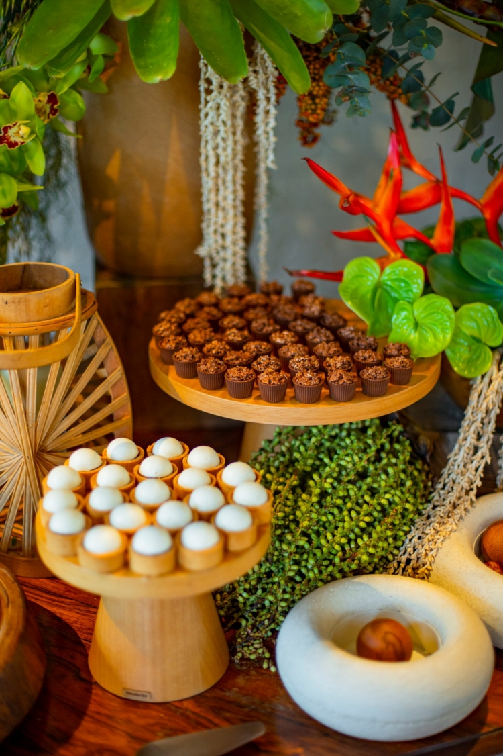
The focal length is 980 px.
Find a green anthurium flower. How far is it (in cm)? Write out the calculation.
Pixel: (380, 290)
Edges: (345, 301), (424, 274)
Apparent span = √((424 − 345)² + (301 − 274)²) = 83 px
Actual span ≈ 10.1 cm
Depth = focal length × actual span ÷ apparent span = 980 × 10.1 ÷ 83 = 119.3 cm
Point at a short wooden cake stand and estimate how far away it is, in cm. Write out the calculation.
Pixel: (294, 408)
Edges: (169, 395), (432, 388)
Apparent span = √((432 − 169)² + (395 − 388)²) = 263 px
Actual span ≈ 28.7 cm
Depth = focal length × actual span ÷ apparent span = 980 × 28.7 ÷ 263 = 106.9 cm
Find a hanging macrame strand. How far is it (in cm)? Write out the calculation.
Pixel: (262, 144)
Edges: (262, 49), (262, 280)
Apparent span = 280 − 49 = 231 px
Actual span ≈ 28.5 cm
Depth = focal length × actual span ÷ apparent span = 980 × 28.5 ÷ 231 = 120.9 cm
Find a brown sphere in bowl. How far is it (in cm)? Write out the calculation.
Pixel: (384, 641)
Edges: (357, 638), (412, 644)
Apparent span = √((412 − 357)² + (644 − 638)²) = 55 px
Actual span ≈ 5.1 cm
Depth = focal length × actual span ÷ apparent span = 980 × 5.1 ÷ 55 = 90.9 cm
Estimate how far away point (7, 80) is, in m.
1.030
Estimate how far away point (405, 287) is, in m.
1.156
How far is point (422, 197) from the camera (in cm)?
122.3
